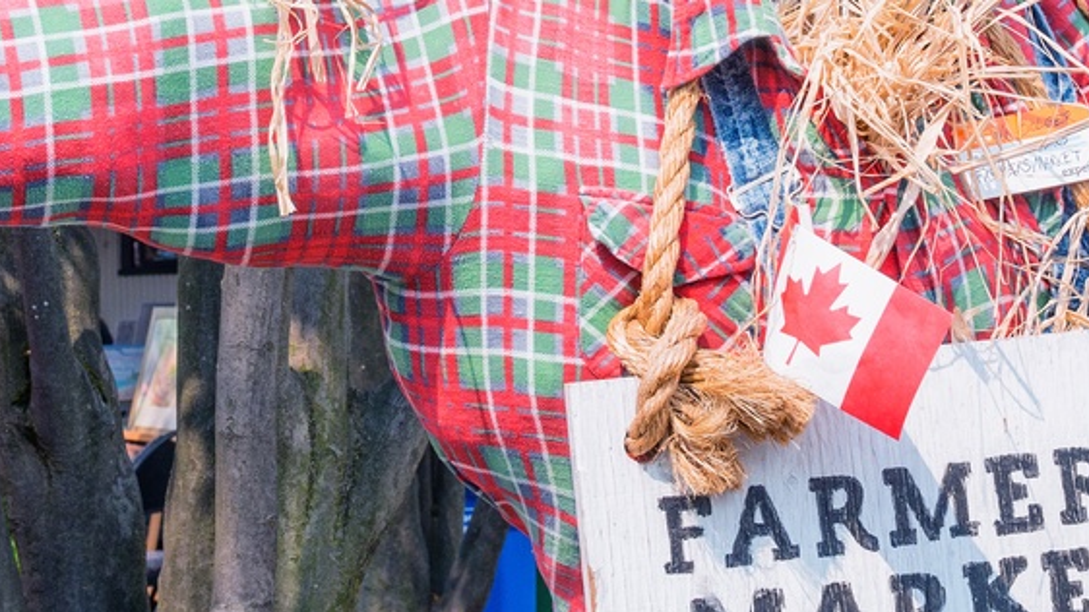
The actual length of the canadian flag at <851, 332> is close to 0.14 metres.
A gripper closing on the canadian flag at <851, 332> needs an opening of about 0.10 metres.
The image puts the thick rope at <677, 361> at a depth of 1.66 metres.
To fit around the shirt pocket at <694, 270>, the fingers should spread 0.13 metres.
